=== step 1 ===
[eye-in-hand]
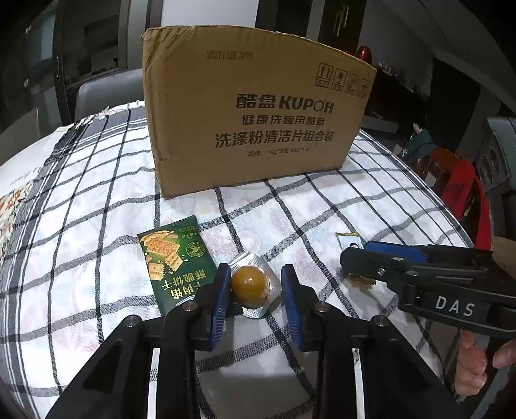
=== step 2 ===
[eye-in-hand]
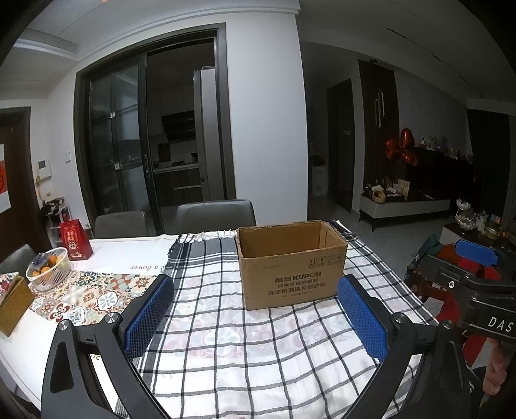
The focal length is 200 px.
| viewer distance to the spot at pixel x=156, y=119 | 315.1 cm |
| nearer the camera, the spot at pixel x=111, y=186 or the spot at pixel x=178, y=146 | the spot at pixel x=111, y=186 |
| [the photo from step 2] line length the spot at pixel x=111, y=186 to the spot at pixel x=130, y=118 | 68.4 cm |
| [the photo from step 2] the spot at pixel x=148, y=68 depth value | 129.5 cm |
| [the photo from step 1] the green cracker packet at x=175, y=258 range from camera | 12.6 cm |
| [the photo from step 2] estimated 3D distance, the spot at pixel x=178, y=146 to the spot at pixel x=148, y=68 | 235.9 cm |
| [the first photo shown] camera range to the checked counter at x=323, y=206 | 20.2 cm |
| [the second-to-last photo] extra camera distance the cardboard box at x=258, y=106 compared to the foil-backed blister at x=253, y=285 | 3.3 cm |
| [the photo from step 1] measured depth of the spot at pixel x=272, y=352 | 10.1 cm |
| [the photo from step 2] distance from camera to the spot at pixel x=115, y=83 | 122.4 cm |
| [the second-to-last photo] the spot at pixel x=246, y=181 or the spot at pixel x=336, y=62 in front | the spot at pixel x=336, y=62 |
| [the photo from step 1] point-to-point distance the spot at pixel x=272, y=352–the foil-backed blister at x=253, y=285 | 4.6 cm |
